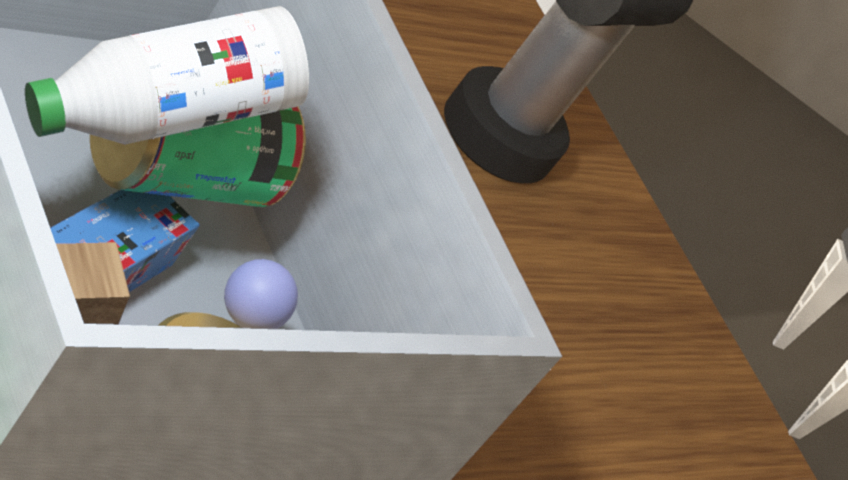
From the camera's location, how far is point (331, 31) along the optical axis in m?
1.239

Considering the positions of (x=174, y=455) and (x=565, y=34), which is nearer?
(x=174, y=455)

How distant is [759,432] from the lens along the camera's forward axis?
1435mm

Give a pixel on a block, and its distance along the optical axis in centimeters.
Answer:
(96, 280), 107.0 centimeters

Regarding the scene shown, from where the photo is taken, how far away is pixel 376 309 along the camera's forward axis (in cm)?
118.9

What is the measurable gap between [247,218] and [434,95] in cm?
26.5

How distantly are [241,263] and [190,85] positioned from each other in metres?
0.200

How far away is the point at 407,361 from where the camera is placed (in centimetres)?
102.0

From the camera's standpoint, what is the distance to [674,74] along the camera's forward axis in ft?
11.583

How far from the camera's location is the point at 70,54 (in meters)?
1.303

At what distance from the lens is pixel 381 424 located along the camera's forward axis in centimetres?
106.3

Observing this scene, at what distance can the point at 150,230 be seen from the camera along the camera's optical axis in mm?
1169

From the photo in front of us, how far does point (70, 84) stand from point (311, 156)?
0.708 feet

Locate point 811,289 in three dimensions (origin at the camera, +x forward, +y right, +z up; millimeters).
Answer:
(1341, 260, -33)

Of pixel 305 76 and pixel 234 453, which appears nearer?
pixel 234 453

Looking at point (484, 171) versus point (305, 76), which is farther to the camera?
point (484, 171)

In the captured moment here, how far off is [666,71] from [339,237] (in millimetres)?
2368

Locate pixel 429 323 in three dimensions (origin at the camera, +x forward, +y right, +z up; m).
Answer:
(1.149, 0.003, -0.048)
